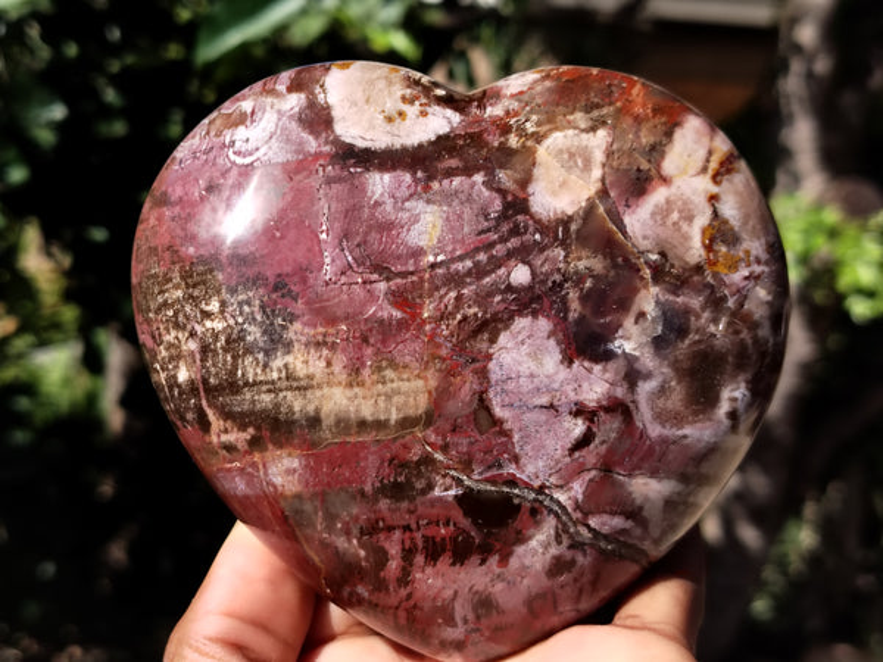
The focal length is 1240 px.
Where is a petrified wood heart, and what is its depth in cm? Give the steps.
Location: (459, 336)
Opposite edges: (133, 278), (768, 389)
Apparent size = √((768 − 133)² + (389 − 278)²) = 645 px
Physical size ≈ 11.4 cm
Depth = focal length × physical size ÷ apparent size = 1240 × 11.4 ÷ 645 = 21.9 cm
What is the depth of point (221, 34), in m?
0.239
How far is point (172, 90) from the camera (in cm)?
27.2
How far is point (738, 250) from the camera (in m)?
0.218
